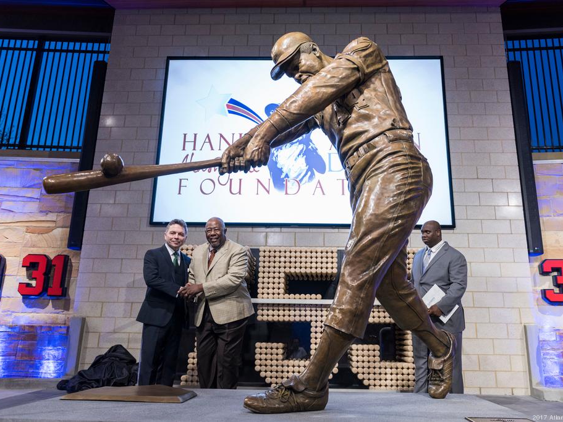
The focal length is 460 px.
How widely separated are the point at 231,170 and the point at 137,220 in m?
4.63

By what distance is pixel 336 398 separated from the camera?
2630 millimetres

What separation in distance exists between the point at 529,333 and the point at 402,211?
4747mm

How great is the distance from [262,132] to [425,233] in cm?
328

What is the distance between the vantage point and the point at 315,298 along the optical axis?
16.7 feet

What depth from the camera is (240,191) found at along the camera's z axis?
6491 mm

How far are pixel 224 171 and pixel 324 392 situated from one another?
116 cm

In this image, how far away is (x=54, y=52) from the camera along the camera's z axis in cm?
799

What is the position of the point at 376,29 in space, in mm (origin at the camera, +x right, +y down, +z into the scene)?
(1495, -2871, 7210)

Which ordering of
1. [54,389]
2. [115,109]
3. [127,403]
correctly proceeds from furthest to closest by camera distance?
[115,109], [54,389], [127,403]

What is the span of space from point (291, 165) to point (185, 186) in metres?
1.55

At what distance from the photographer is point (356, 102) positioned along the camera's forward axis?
2.38 meters

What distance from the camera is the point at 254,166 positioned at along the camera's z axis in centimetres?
224

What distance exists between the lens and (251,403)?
196 centimetres

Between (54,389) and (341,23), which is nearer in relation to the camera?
(54,389)

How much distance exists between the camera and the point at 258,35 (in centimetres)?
730

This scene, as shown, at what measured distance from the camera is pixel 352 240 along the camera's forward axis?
2.19 metres

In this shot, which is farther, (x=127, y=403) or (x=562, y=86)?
(x=562, y=86)

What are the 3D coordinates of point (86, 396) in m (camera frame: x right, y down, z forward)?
(-0.97, 0.93, 2.31)

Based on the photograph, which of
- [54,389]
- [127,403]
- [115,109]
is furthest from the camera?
[115,109]

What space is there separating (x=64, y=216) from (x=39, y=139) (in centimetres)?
156

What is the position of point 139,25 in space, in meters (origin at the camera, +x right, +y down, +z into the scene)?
(-2.32, -3.03, 7.52)

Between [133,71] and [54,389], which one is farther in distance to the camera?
[133,71]
